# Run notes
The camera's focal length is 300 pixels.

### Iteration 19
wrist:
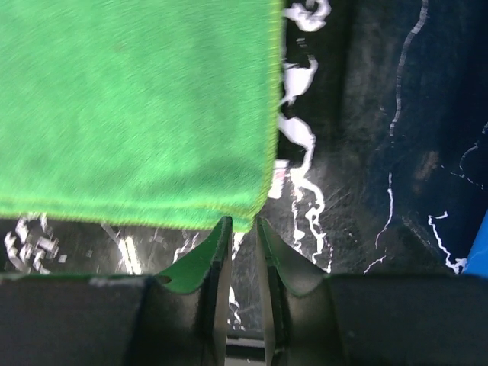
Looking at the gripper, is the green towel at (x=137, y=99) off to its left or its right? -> Left.
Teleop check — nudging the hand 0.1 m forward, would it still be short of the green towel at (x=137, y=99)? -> no

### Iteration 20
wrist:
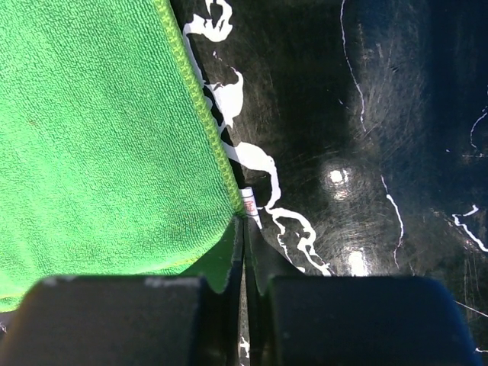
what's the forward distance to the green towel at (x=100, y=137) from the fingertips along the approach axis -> 0.03 m along the approach axis.

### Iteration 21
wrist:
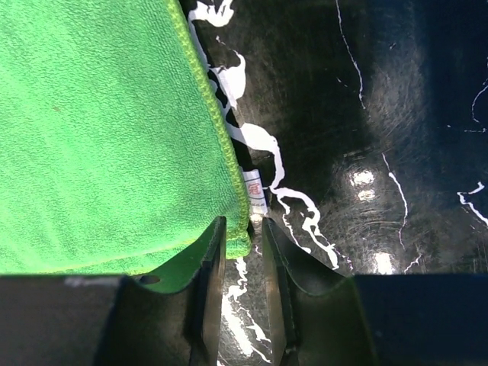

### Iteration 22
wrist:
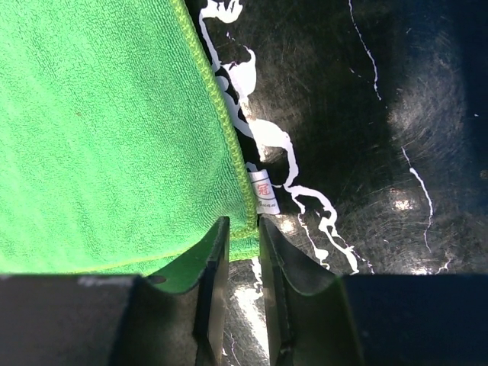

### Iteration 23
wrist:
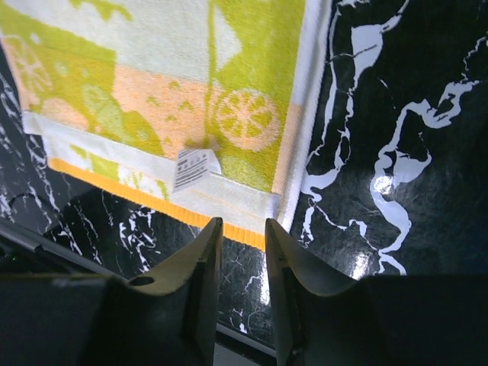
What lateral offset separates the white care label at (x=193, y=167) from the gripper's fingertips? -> 0.03 m left or so.
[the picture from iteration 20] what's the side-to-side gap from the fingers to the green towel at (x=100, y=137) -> Close to 0.07 m left.
